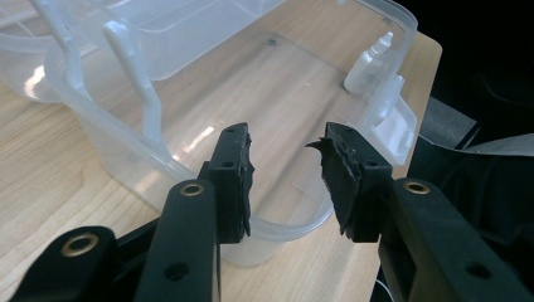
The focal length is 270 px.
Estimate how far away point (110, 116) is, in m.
0.14
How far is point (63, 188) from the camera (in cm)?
21.7
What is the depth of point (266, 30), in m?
0.41
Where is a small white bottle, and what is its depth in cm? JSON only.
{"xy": [354, 82], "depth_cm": 35.7}
